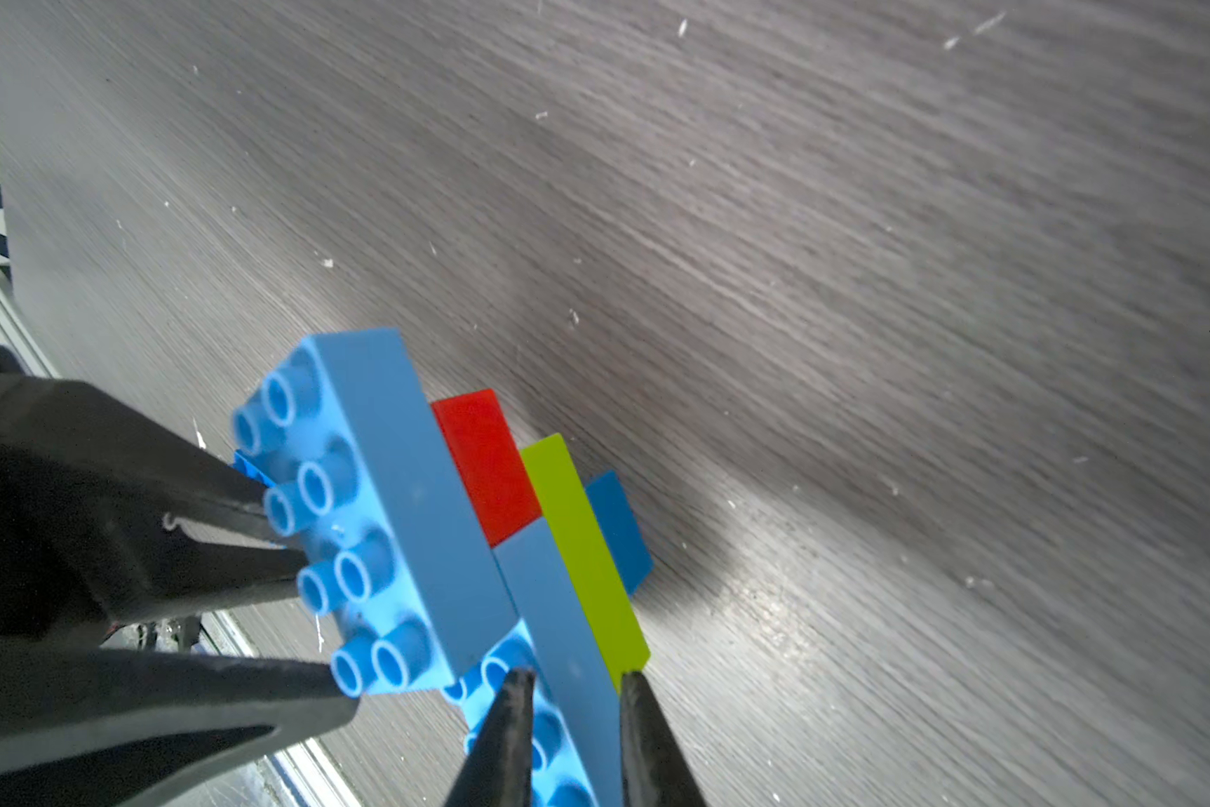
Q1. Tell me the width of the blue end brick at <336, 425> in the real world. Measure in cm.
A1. Approximately 3.3 cm.

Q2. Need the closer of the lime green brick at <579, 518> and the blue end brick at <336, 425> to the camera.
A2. The blue end brick is nearer.

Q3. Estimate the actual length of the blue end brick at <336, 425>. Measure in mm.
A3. Estimated 60 mm.

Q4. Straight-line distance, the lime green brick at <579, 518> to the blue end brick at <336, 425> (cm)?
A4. Close to 6.0 cm.

